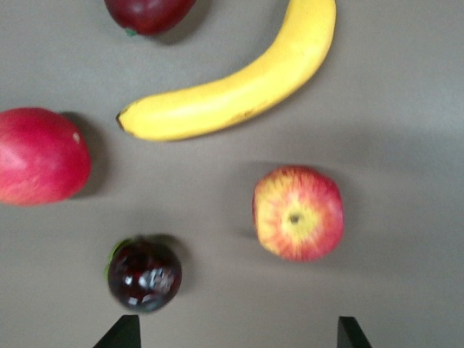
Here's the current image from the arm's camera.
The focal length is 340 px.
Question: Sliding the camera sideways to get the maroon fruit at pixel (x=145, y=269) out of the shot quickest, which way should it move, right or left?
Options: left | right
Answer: right

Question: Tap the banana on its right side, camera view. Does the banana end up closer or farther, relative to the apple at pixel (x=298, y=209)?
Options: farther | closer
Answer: farther

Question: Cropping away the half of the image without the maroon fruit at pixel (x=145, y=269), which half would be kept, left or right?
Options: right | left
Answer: left

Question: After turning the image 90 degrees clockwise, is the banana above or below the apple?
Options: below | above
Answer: above

